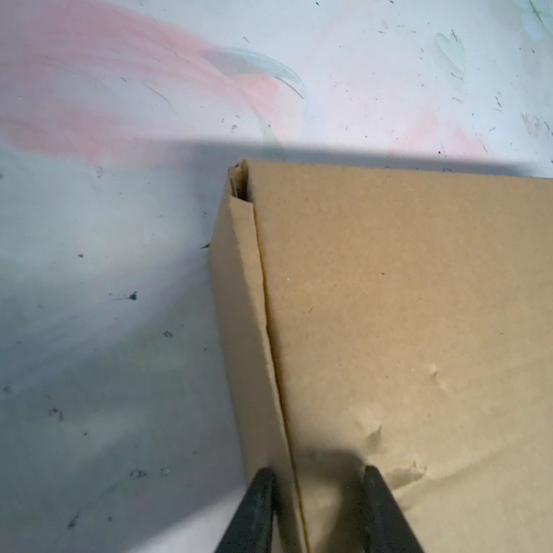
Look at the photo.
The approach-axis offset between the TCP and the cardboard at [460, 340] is 4.0 centimetres.
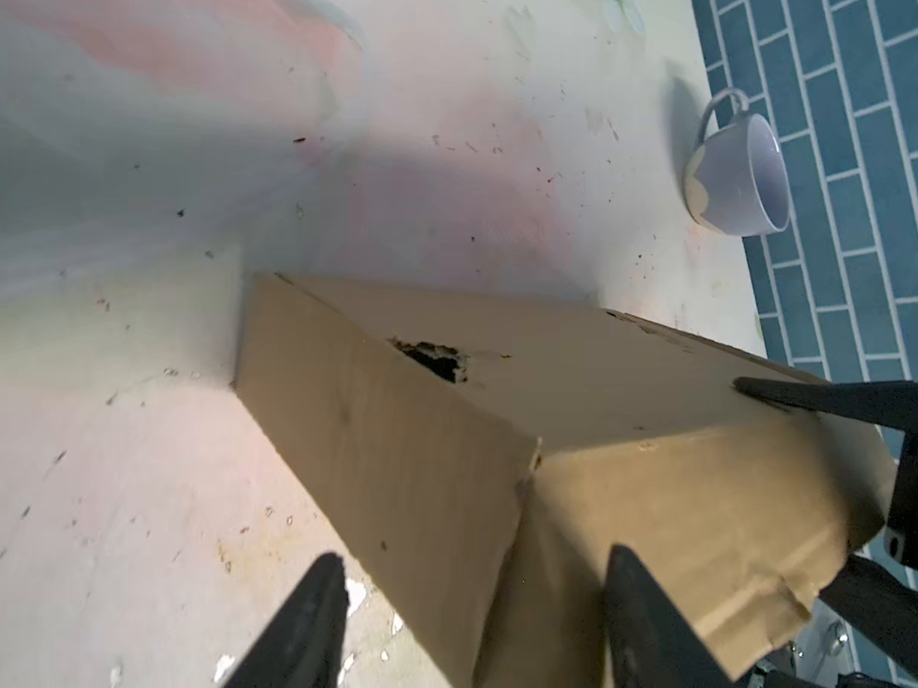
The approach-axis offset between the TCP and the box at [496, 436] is 2.0 centimetres.
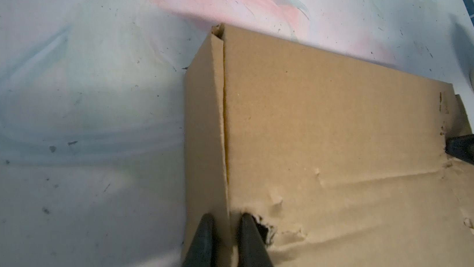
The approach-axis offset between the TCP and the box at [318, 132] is 3.5 centimetres.
